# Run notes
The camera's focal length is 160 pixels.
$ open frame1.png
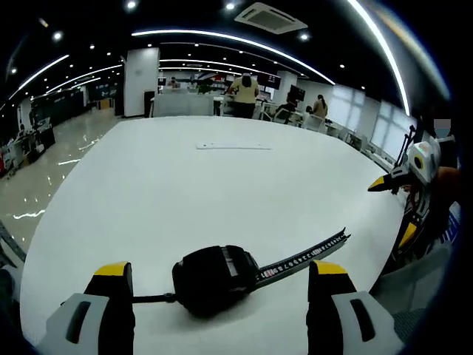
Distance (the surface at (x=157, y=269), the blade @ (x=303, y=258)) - 21.6 cm
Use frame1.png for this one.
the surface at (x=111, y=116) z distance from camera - 373.0 cm
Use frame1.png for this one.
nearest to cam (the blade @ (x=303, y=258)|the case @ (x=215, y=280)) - the case
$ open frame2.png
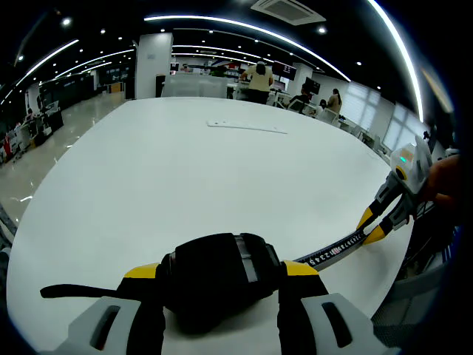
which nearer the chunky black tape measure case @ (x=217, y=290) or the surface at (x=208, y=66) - the chunky black tape measure case @ (x=217, y=290)
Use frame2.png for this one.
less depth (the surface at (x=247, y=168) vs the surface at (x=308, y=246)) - the surface at (x=308, y=246)
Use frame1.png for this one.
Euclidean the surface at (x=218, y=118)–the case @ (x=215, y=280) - 97.7 cm
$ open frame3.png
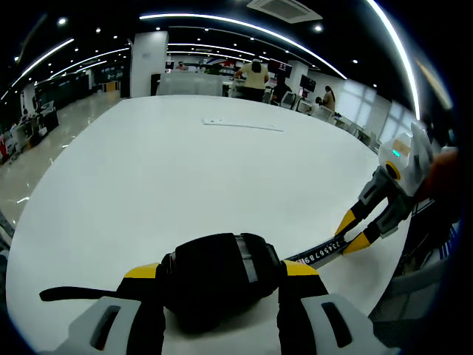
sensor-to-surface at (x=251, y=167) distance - 30.2 cm
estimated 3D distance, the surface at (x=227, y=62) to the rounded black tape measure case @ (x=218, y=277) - 720.8 cm
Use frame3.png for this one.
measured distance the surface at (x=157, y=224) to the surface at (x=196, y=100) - 71.8 cm
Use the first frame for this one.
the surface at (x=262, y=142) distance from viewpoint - 65.4 cm
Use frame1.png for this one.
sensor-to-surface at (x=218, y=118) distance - 93.9 cm
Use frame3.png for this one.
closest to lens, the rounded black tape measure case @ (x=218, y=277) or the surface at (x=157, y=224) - the rounded black tape measure case @ (x=218, y=277)
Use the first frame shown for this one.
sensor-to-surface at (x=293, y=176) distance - 43.7 cm
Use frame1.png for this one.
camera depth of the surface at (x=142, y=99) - 393.9 cm
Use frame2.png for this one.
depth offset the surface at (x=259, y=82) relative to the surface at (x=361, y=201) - 208.0 cm
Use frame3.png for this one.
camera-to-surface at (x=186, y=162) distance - 28.1 cm
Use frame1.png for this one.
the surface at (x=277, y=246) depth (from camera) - 23.8 cm
